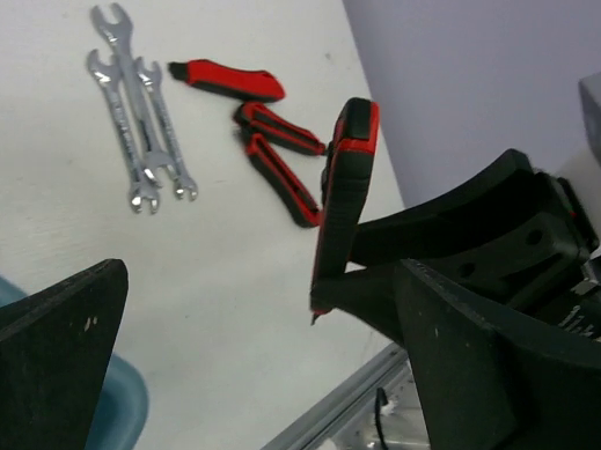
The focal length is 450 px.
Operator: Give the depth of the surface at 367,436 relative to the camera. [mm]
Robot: 552 millimetres
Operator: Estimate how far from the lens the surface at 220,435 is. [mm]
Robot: 417 millimetres
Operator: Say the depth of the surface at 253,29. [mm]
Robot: 584 millimetres
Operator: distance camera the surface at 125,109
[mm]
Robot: 413 millimetres
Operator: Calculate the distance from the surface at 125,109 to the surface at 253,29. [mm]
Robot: 248 millimetres
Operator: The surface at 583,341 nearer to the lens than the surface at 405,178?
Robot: Yes
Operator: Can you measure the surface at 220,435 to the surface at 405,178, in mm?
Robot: 559 millimetres
